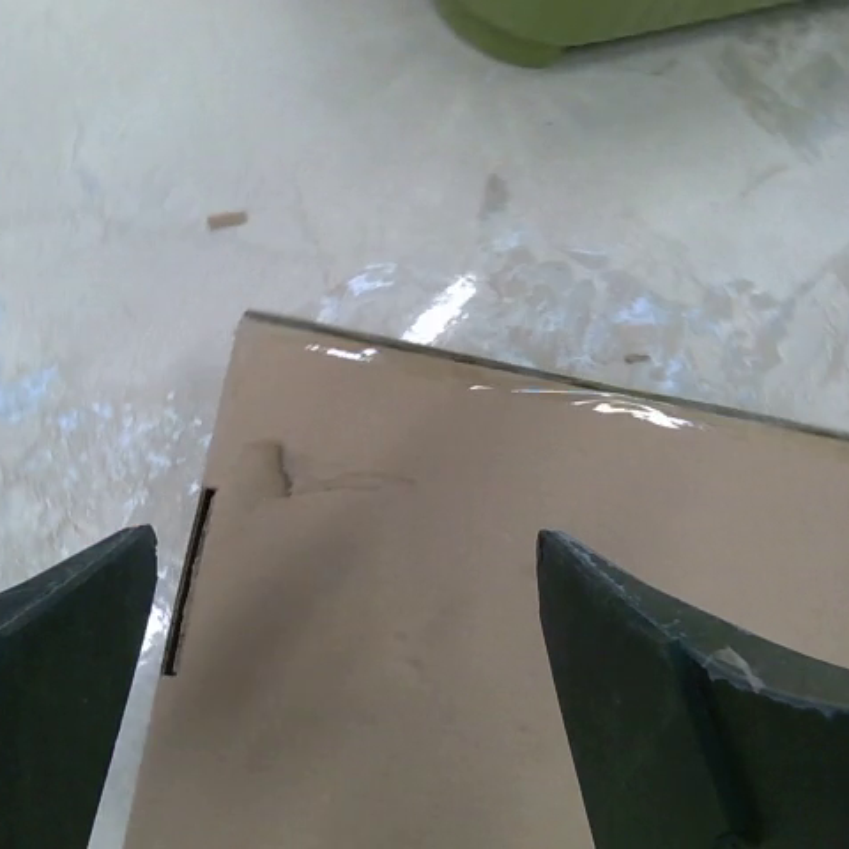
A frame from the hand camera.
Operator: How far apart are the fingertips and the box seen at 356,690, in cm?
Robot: 9.3 centimetres
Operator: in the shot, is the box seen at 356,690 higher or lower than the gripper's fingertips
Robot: lower
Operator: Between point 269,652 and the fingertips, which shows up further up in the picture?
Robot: the fingertips
